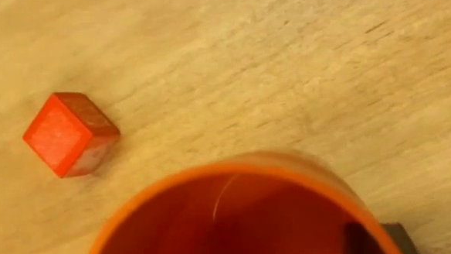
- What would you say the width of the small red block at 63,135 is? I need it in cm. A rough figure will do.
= 5
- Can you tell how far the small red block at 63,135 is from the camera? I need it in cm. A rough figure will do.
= 33
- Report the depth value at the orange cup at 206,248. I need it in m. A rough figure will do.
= 0.20
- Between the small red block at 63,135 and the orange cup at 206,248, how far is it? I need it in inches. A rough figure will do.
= 7
